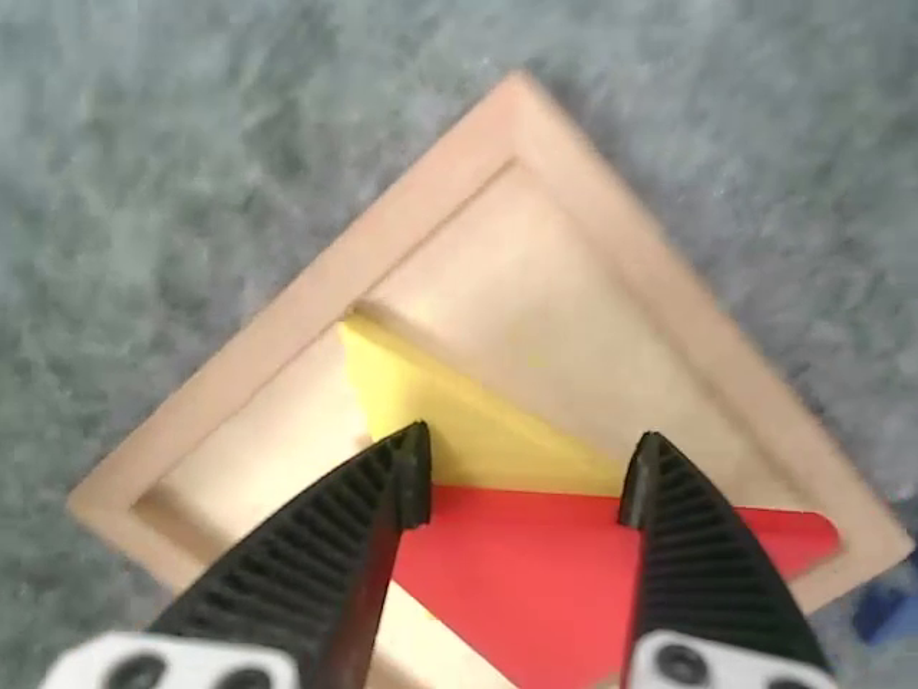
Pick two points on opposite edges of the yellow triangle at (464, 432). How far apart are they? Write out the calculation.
Real size ≈ 2.1 cm
Endpoints: (437, 481), (489, 391)
Apparent size = √((489 - 437)² + (481 - 391)²) = 104 px
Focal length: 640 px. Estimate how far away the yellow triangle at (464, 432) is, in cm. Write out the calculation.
Distance = focal length × real size / apparent size = 640 × 2.1 / 104 = 12.9 cm
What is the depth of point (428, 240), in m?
0.112
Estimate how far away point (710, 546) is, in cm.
9.2
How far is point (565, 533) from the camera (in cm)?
12.6
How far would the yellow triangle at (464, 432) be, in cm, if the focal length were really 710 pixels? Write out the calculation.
Distance = focal length × real size / apparent size = 710 × 2.1 / 104 = 14.3 cm
